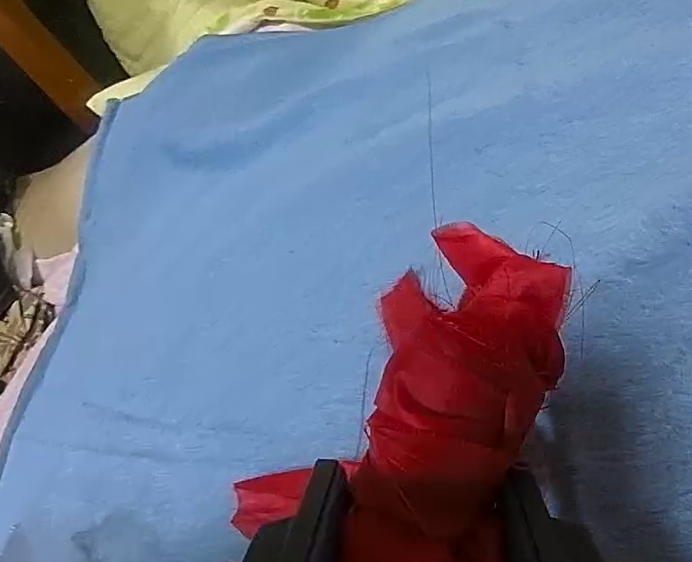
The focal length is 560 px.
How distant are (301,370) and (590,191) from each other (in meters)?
0.15

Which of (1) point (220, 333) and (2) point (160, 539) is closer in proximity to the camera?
(2) point (160, 539)

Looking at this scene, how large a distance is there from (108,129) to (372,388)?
58.5 centimetres

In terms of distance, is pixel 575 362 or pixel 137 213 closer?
pixel 575 362

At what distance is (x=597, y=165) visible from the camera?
0.22 metres

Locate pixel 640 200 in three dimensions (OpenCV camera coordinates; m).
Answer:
(0.111, -0.033, 0.190)

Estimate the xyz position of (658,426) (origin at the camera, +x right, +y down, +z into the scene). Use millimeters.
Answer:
(90, 41, 138)

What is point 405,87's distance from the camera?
1.239 feet

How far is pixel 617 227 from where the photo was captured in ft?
0.62

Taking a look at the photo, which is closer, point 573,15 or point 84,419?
point 573,15

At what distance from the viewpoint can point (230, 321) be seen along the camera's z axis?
1.061ft

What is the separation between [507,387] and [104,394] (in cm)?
34.5

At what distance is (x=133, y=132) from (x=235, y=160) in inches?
7.50

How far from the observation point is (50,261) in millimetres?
717

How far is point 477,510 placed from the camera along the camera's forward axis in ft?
0.34

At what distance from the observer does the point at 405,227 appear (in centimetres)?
27.1

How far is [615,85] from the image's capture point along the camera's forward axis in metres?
0.24

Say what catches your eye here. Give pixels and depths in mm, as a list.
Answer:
- red scrap (461,405): 109 mm
